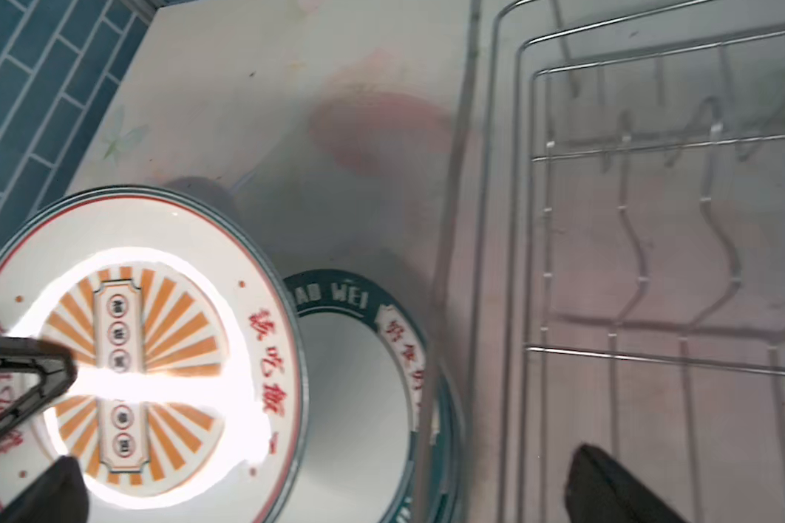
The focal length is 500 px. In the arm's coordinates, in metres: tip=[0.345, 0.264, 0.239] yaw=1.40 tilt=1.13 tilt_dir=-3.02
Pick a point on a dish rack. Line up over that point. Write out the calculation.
Dish rack: at (730, 270)
Spot straight below the gripper: (546, 515)
Error right in the picture ≈ 0.116 m
Error up in the picture ≈ 0.098 m
Picture right, in the arm's axes = (cos(yaw), sin(yaw)) = (cos(1.40), sin(1.40)) = (0.170, 0.985)
Picture up, in the arm's axes = (-sin(yaw), cos(yaw)) = (-0.985, 0.170)
Move = error right × picture right + error up × picture up = 0.116 × (0.170, 0.985) + 0.098 × (-0.985, 0.170) = (-0.077, 0.131) m
Goal = tip + move = (0.345, 0.264) + (-0.077, 0.131) = (0.268, 0.395) m
Distance to move = √((-0.077)² + 0.131²) = 0.152 m
Already lined up (within 0.02 m)? 0.152 ≥ 0.02, so no
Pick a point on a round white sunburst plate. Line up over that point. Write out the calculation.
Round white sunburst plate: at (128, 276)
Spot straight below the gripper: (546, 515)
Error right in the picture ≈ -0.135 m
Error up in the picture ≈ 0.088 m
Picture right, in the arm's axes = (cos(yaw), sin(yaw)) = (cos(1.40), sin(1.40)) = (0.170, 0.985)
Picture up, in the arm's axes = (-sin(yaw), cos(yaw)) = (-0.985, 0.170)
Move = error right × picture right + error up × picture up = -0.135 × (0.170, 0.985) + 0.088 × (-0.985, 0.170) = (-0.110, -0.118) m
Goal = tip + move = (0.345, 0.264) + (-0.110, -0.118) = (0.235, 0.146) m
Distance to move = √((-0.110)² + (-0.118)²) = 0.161 m
Already lined up (within 0.02 m)? 0.161 ≥ 0.02, so no
